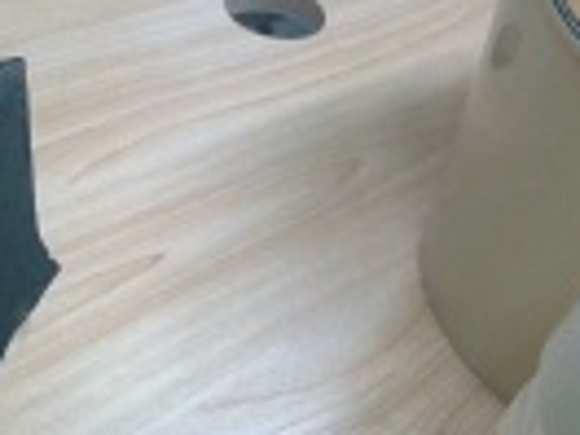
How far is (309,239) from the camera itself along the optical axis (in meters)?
0.35

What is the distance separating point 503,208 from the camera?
290mm

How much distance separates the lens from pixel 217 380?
0.990 feet

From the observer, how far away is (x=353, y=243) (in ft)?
1.17

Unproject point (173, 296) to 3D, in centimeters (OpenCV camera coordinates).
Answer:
(-3.9, 2.5, 32.1)

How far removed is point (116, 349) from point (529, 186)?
13.5 centimetres

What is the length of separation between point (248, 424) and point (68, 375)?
0.06 m

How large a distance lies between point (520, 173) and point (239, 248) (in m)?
0.11

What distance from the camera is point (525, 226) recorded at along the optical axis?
0.927 ft

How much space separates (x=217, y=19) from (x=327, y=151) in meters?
0.10

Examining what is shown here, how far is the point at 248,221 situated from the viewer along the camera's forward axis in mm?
353

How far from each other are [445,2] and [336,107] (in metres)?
0.12

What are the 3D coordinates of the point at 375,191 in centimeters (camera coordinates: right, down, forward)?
(3.3, -1.1, 37.9)

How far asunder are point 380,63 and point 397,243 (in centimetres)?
11.6

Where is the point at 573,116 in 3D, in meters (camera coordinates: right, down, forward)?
(0.075, -0.027, 0.253)

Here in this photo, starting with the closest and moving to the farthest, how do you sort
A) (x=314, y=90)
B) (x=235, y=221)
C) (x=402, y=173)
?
(x=235, y=221)
(x=402, y=173)
(x=314, y=90)

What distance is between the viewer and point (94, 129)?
0.37 m

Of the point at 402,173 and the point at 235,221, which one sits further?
the point at 402,173

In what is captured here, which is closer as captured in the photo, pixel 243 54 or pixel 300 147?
pixel 300 147

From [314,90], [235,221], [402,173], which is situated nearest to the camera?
[235,221]

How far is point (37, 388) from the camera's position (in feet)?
0.94

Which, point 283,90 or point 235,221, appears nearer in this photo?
point 235,221

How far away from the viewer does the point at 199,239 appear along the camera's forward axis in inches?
13.44
